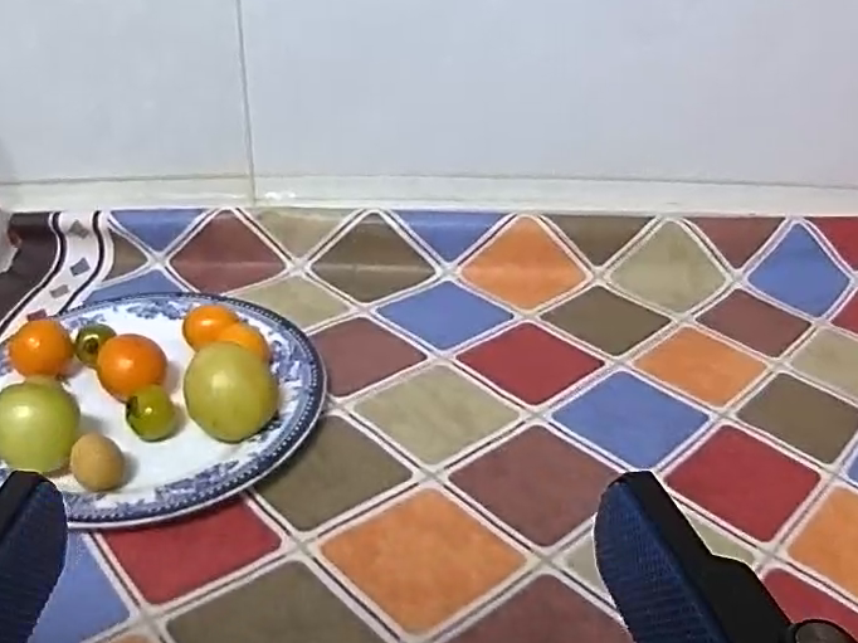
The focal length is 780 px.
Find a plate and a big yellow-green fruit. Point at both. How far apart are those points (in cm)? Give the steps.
Plate: at (176, 476), depth ≈ 37.2 cm
Big yellow-green fruit: at (232, 391), depth ≈ 38.5 cm
Gap across the image ≈ 5.0 cm
Depth gap = 38.5 - 37.2 = 1.3 cm
Straight-line distance = sqrt(gap across the image^2 + depth gap^2) = sqrt(5.0^2 + 1.3^2) = 5.2 cm
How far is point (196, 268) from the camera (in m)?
0.58
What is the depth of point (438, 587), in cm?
30.9
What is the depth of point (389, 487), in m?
0.37
